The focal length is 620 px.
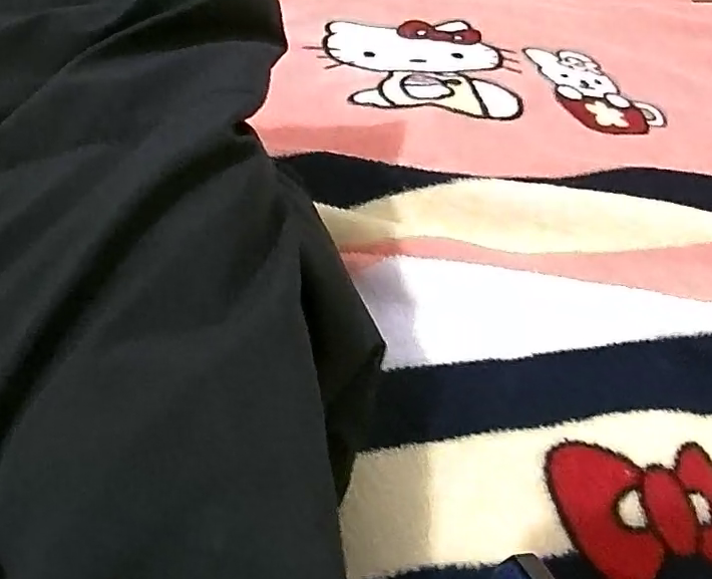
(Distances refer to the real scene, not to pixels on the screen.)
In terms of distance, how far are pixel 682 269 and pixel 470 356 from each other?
0.396ft

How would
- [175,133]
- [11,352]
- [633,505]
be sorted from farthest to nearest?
[633,505]
[175,133]
[11,352]

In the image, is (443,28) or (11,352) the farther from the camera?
(443,28)

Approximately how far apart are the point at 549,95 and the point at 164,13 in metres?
0.319

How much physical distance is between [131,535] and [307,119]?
306mm

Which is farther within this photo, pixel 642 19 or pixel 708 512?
pixel 642 19

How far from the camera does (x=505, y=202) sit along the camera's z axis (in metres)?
0.283

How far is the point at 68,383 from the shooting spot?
0.359ft

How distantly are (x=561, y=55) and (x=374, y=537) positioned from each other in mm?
462

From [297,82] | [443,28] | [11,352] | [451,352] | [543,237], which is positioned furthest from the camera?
[443,28]

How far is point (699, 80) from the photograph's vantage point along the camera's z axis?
0.465 metres

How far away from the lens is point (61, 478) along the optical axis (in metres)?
0.100

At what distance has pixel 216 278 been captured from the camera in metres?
0.129

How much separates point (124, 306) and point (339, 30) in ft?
1.516

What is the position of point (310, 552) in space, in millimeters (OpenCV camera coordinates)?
(-7, 48, 106)

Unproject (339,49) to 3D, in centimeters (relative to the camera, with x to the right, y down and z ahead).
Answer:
(-0.7, -19.5, 47.8)

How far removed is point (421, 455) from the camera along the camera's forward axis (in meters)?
0.186

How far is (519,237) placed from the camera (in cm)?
26.9

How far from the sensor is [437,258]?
0.255 m

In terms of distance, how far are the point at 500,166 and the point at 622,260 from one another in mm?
100

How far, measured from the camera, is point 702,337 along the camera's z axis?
0.225 meters

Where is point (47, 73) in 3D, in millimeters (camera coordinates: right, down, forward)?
(-84, -65, 154)
